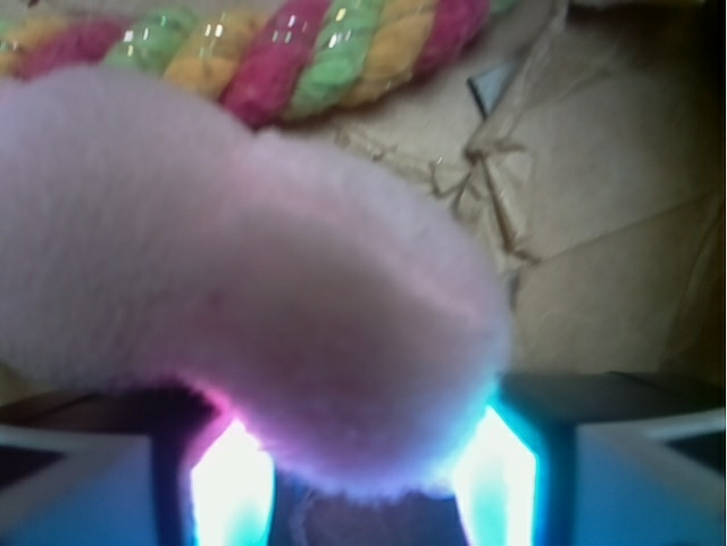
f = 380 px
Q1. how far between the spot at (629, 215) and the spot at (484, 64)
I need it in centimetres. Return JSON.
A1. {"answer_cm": 4.1}

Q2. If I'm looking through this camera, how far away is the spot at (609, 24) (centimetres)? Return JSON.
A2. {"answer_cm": 6.5}

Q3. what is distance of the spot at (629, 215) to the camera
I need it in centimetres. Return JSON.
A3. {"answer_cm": 7.0}

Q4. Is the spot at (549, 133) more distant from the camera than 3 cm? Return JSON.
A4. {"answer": true}

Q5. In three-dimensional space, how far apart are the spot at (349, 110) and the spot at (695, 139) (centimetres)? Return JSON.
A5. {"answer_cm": 7.1}

